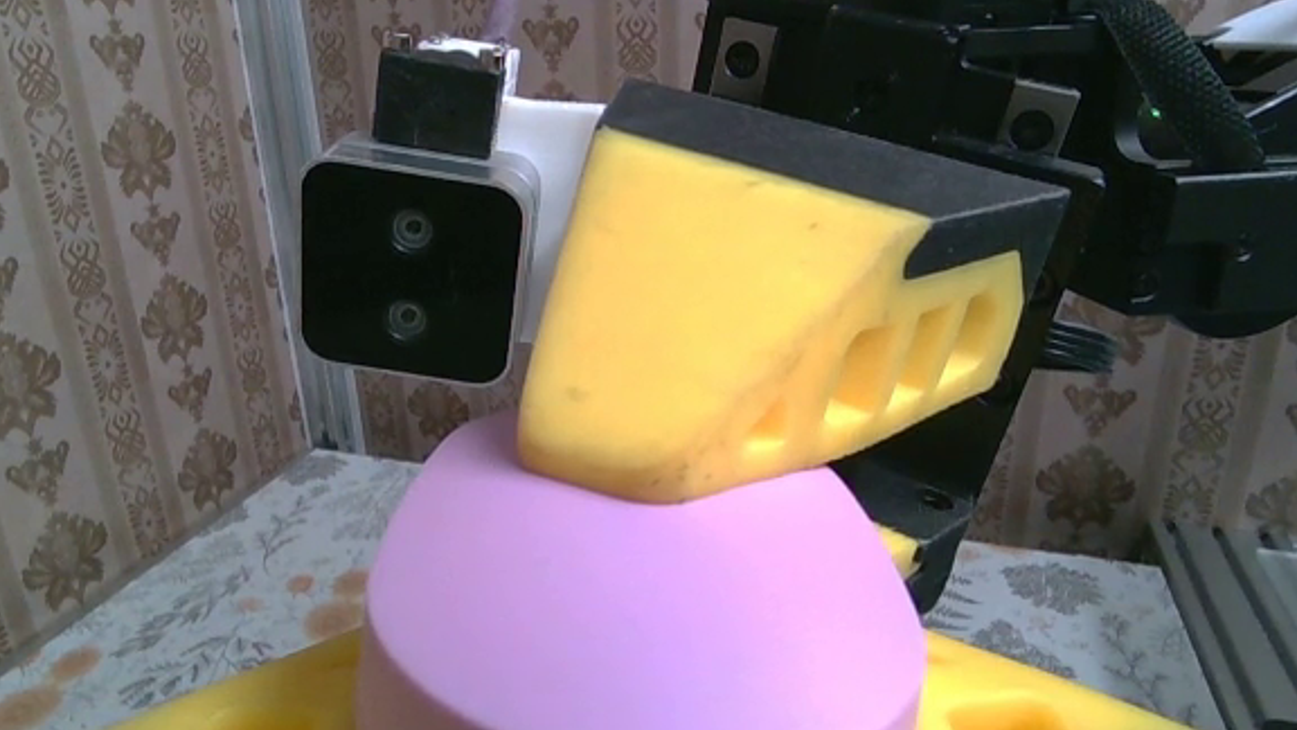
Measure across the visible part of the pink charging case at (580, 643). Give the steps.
Physical size ~ 3.5 cm
Endpoints: (363, 643), (924, 643)
Apparent size = 924 - 363 = 561 px
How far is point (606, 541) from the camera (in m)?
0.060
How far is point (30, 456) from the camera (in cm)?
59.9
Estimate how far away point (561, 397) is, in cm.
7.2
